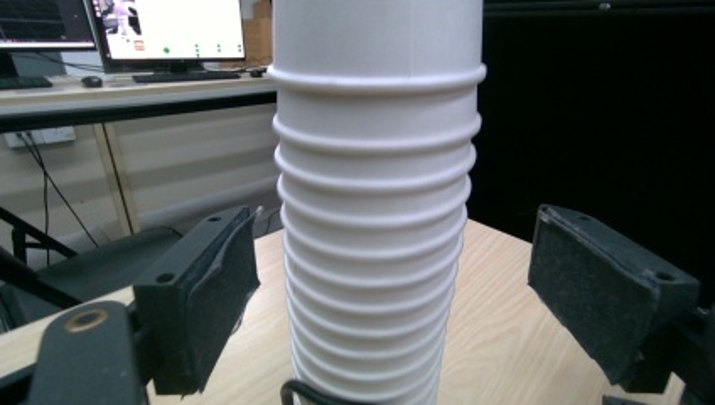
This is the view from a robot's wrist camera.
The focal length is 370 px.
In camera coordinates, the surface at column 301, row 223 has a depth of 14.8 centimetres.
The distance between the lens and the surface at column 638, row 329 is 6.6 centimetres.
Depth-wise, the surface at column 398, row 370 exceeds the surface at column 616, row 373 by 10.2 centimetres.
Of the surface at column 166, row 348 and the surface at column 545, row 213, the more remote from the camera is the surface at column 545, row 213.
